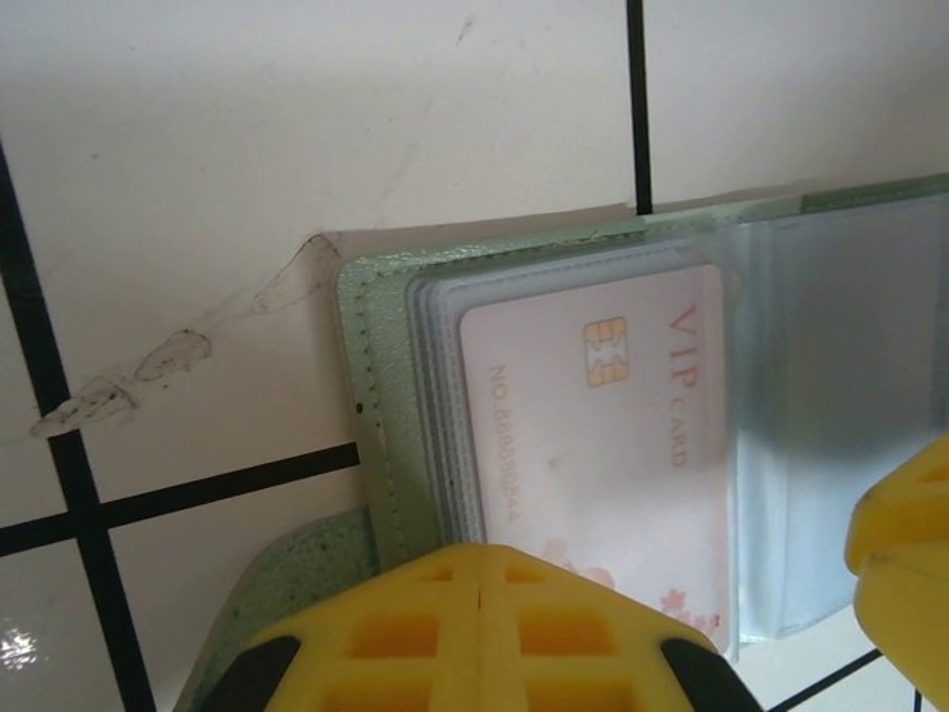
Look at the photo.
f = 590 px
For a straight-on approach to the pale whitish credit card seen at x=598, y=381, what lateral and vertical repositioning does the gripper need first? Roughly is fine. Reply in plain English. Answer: I'd say 2 cm right and 2 cm up.
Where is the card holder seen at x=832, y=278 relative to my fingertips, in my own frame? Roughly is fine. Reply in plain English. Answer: 8 cm right, 3 cm up and 5 cm forward to get there.
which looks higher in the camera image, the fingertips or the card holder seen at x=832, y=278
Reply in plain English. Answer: In the camera image, the card holder seen at x=832, y=278 appears higher than the fingertips.
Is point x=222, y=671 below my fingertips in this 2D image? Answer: Yes.
